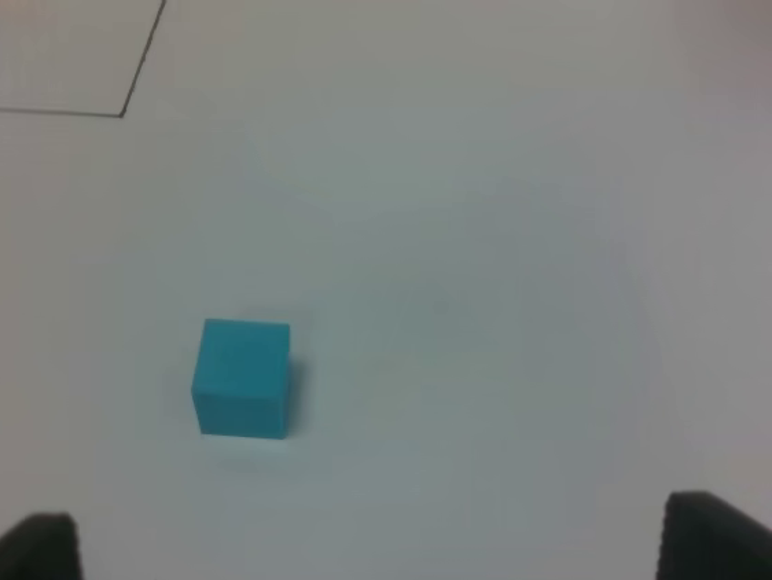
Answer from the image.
### What is the distance between the camera and the teal-blue cube at x=242, y=370? No need to be exact.
It's 38 cm away.

### Is the teal-blue cube at x=242, y=370 within 4 cm of the gripper's line of approach? True or false?
False

